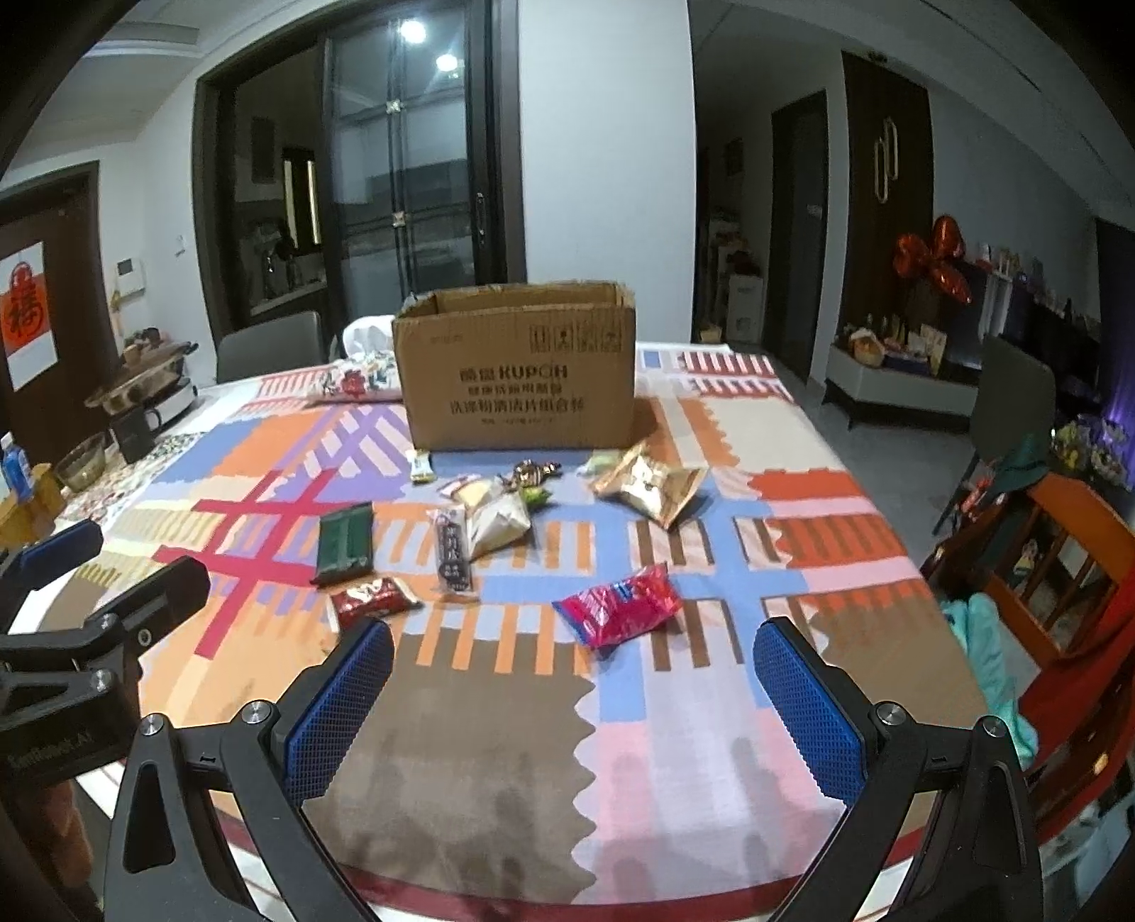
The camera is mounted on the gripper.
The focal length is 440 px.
If an object sitting exactly at the photo's centre swapped places with the small red packet at pixel 373,598, which way would that object move, left or right? Answer: left
Looking from the camera, should the label 'the dark green packet at pixel 345,542 is on the left of the pink-red packet at pixel 618,605' be rejected? Answer: no
Turned upside down by a half turn, would the image show the small red packet at pixel 373,598 in its right half? Answer: yes
